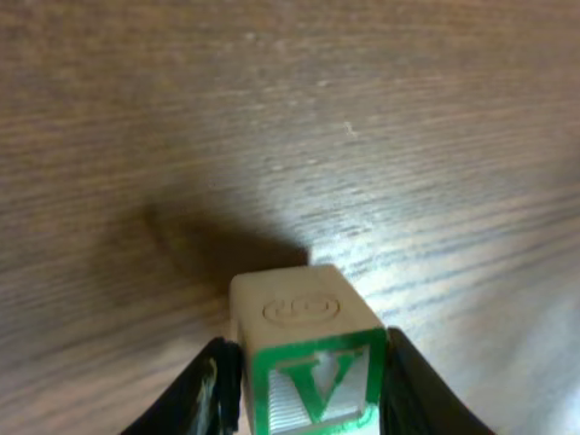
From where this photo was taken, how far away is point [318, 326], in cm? about 8.0 cm
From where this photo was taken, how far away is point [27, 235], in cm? about 7.8 cm
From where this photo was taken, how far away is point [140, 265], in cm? about 9.1 cm
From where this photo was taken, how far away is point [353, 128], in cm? about 10.7 cm
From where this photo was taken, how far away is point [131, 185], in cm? about 8.5 cm
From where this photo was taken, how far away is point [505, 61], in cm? about 12.7 cm
